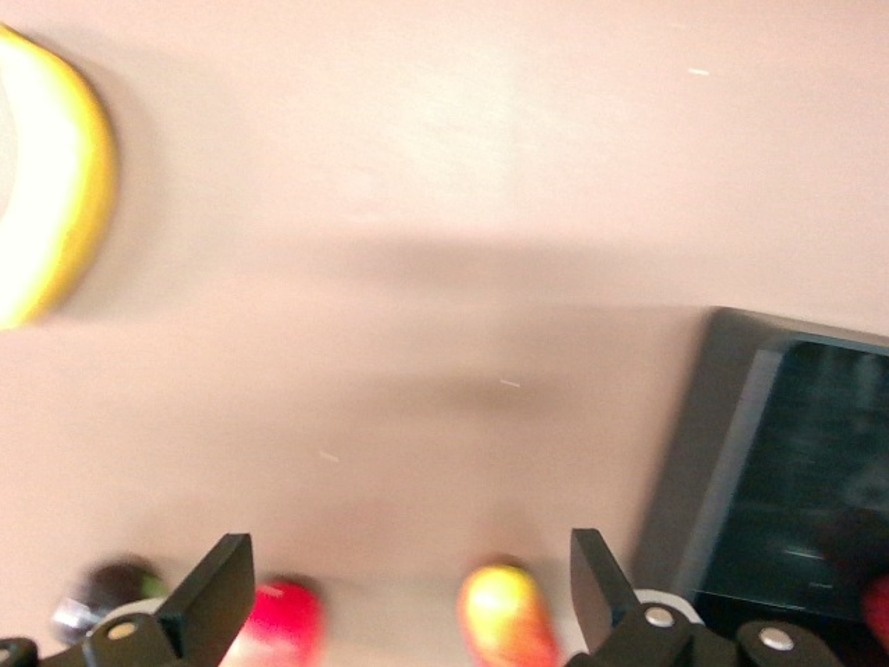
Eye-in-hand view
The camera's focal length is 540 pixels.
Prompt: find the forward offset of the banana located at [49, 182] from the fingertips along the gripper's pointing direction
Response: Roughly 191mm

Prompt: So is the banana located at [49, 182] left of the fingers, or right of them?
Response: Left

